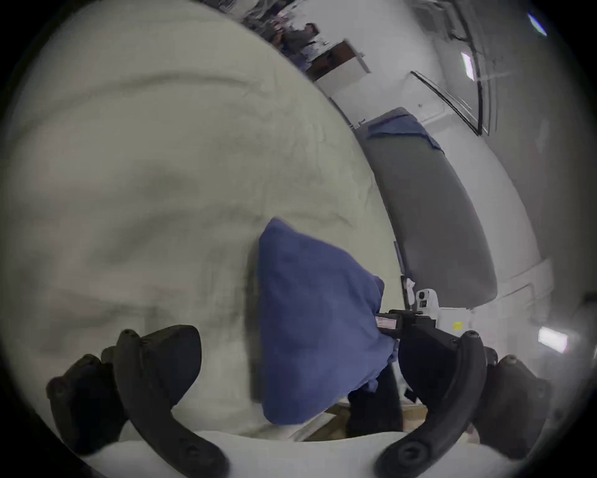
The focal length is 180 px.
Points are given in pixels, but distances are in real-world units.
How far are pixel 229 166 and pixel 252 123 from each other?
0.369 ft

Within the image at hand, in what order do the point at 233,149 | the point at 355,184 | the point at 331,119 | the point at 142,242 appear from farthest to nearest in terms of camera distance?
the point at 331,119 → the point at 355,184 → the point at 233,149 → the point at 142,242

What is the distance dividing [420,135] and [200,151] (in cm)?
129.2

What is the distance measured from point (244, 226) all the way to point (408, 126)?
134.8cm

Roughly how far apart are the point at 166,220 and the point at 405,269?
3.139ft

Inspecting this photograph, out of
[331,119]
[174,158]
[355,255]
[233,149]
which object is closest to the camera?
[174,158]

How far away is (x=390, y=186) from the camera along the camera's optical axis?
961mm

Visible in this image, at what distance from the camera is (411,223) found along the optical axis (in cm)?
82.9

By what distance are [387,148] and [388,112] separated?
410mm

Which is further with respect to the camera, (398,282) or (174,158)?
(398,282)

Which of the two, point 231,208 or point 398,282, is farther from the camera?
point 398,282

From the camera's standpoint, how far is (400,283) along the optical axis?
68.0 centimetres

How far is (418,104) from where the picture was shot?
516.0 centimetres

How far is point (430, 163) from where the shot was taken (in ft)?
2.63

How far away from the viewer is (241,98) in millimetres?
223

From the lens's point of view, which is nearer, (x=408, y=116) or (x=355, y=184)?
(x=355, y=184)

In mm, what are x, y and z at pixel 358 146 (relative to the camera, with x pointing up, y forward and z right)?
(644, 1070, 409)

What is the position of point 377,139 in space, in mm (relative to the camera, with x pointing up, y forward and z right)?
(725, 1077, 571)

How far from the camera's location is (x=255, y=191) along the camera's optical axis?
193 millimetres

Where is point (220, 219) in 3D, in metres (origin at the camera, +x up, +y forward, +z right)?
(0.018, 0.148, -0.070)

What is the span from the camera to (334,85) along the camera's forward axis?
499.6 centimetres

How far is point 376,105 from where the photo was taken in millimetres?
5684

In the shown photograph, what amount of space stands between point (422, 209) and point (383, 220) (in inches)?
10.75
